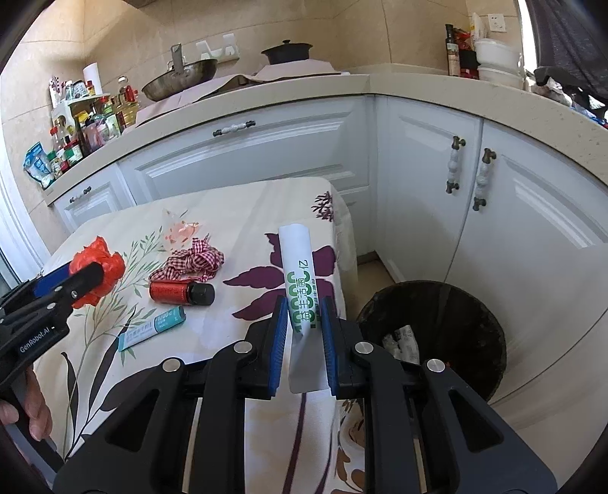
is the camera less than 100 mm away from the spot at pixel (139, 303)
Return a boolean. false
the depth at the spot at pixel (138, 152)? 52.8 cm
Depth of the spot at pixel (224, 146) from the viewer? 60.0 cm
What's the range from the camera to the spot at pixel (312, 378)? 11.3 cm
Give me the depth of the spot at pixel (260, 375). 6.8 cm
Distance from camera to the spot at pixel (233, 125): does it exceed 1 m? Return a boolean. false
